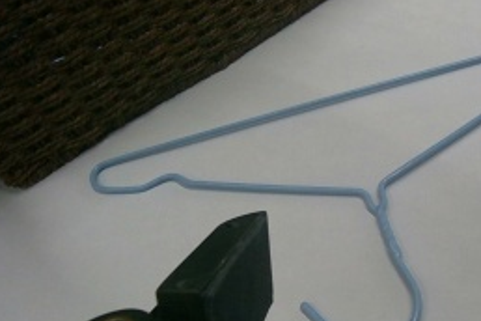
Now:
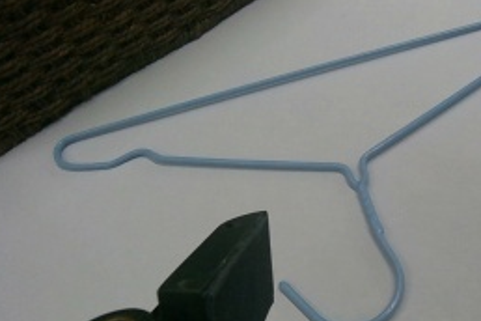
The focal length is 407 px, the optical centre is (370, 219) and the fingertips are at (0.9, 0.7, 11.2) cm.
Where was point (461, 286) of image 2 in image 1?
[477, 309]
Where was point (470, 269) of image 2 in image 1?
out of view
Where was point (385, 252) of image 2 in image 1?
[403, 275]
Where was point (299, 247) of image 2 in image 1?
[320, 269]
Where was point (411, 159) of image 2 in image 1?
[428, 184]
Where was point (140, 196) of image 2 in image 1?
[169, 219]
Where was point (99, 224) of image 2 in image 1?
[131, 245]
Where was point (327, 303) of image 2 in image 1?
out of view
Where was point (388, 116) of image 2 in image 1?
[406, 143]
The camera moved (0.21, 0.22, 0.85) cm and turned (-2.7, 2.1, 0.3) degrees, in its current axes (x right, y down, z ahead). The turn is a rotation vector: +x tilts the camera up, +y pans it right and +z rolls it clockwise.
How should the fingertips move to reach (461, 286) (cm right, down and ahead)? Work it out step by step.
Same point in image 1: (477, 309)
Lens distortion: small
Without the rotation = (477, 309) rotated by (2.7, -2.1, -0.3) degrees = (461, 288)
Disparity in y = 288 − 286 = 2 px, too small to triangulate
Depth ≈ 18.9 cm
Right of the camera = (x − centre x) × depth / focal length = (461 − 370) × 18.9 / 407 = 4.2 cm
Down from the camera = (y − centre y) × depth / focal length = (286 − 219) × 18.9 / 407 = 3.1 cm
Offset = (right, down, depth) − fingertips = (4.2, 3.1, 18.9) − (0.9, 0.7, 11.2) = (3.3, 2.4, 7.7) cm
Would the fingertips close on that exact spot? no
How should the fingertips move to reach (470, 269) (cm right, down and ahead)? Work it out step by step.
Same point in image 1: out of view, so can't triangulate
Depth ≈ 19.3 cm
Right of the camera = (x − centre x) × depth / focal length = (470 − 370) × 19.3 / 407 = 4.7 cm
Down from the camera = (y − centre y) × depth / focal length = (269 − 219) × 19.3 / 407 = 2.4 cm
Offset = (right, down, depth) − fingertips = (4.7, 2.4, 19.3) − (0.9, 0.7, 11.2) = (3.8, 1.7, 8.1) cm
Would the fingertips close on that exact spot? no
